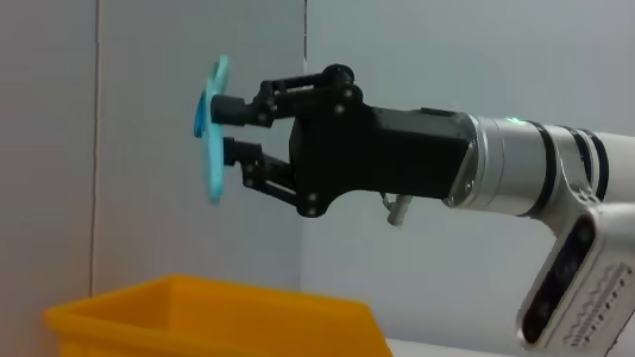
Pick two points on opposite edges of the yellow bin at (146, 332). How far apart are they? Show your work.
Real size ~ 22.4 cm
Edge pixels: (57, 330), (379, 330)
Apparent size = 379 - 57 = 322 px
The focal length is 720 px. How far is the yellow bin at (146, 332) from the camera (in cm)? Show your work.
Depth = focal length * real size / apparent size = 720 * 22.4 / 322 = 50.1 cm
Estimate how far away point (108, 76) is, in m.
0.586
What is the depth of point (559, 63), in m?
0.812
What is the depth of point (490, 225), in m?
0.837
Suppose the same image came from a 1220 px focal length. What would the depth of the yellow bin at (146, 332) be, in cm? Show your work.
Depth = focal length * real size / apparent size = 1220 * 22.4 / 322 = 84.9 cm
